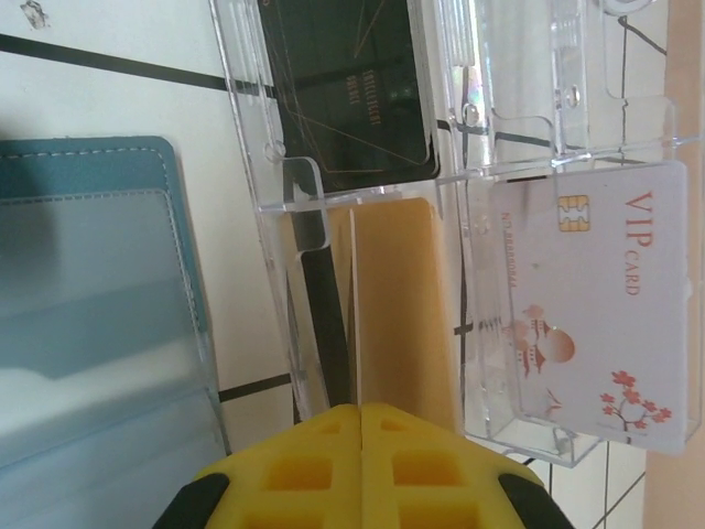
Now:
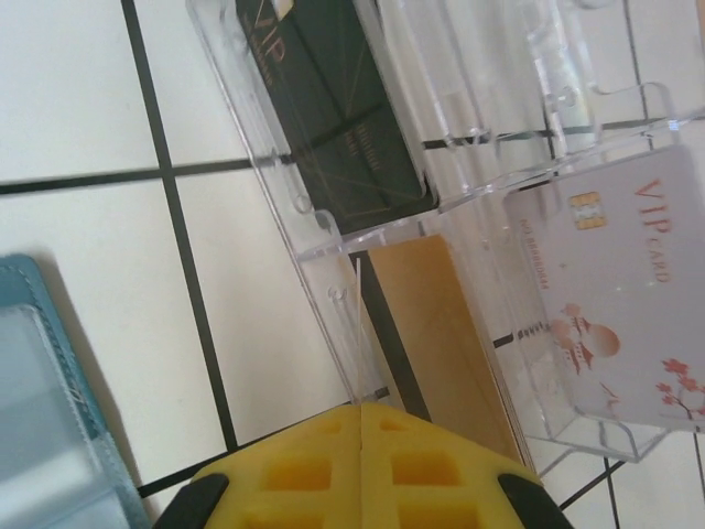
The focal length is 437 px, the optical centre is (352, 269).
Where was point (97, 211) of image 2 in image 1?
[225, 116]
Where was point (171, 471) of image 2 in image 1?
[245, 380]
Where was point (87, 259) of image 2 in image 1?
[209, 160]
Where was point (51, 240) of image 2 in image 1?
[181, 134]
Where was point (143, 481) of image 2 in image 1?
[222, 385]
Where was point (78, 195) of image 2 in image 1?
[211, 96]
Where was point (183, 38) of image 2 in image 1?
out of view
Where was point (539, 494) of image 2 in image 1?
on the gripper
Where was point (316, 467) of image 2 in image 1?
on the gripper
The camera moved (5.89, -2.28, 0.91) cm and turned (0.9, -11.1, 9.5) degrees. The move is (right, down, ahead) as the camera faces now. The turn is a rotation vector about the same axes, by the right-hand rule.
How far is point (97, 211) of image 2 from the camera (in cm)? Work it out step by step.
Match in image 1: (225, 116)
Lens distortion: small
With the camera's turn undone = (225, 116) rotated by (-0.9, 11.1, -9.5) degrees = (291, 145)
Shift in x = 291 - 97 = 194 px
Pixels from centre = 291 - 352 = -61 px
Depth = (focal length * move right - pixels from centre * move ahead) / shift = (437 * 5.89 - (-61) * 0.91) / 194 = (2573.93 - (-55.51)) / 194 = 2629.44 / 194 = 13.6 cm
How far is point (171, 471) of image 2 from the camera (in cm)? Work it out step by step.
Match in image 1: (245, 380)
Lens distortion: small
With the camera's turn undone = (245, 380) rotated by (-0.9, 11.1, -9.5) degrees = (351, 394)
Shift in x = 351 - 171 = 180 px
Pixels from centre = 351 - 352 = -1 px
Depth = (focal length * move right - pixels from centre * move ahead) / shift = (437 * 5.89 - (-1) * 0.91) / 180 = (2573.93 - (-0.91)) / 180 = 2574.84 / 180 = 14.3 cm
